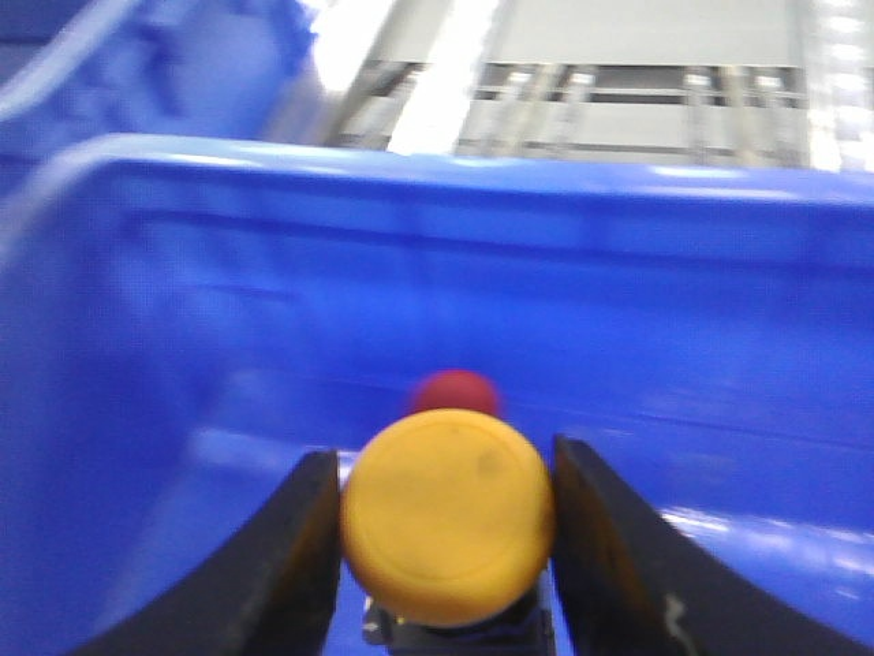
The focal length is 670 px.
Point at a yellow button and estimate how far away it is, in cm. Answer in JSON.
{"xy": [447, 515], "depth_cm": 10.0}
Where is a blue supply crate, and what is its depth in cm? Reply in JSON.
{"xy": [223, 308], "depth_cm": 33.1}
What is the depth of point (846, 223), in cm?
20.1
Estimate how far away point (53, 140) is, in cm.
32.2
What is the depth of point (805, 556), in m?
0.284
